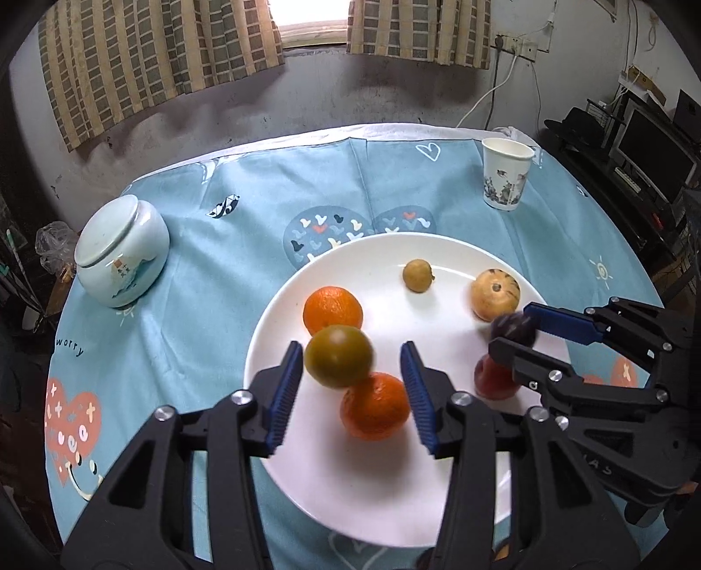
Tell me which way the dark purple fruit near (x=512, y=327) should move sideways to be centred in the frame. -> left
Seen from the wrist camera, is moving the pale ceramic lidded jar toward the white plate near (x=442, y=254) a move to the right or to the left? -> right
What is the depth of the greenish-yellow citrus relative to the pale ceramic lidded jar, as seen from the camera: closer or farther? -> closer
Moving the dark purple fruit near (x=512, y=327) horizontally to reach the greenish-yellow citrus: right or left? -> left
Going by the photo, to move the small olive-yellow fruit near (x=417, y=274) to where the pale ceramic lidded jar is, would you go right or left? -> left
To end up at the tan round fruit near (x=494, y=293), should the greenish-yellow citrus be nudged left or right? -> right
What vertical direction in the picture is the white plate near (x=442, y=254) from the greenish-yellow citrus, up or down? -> up
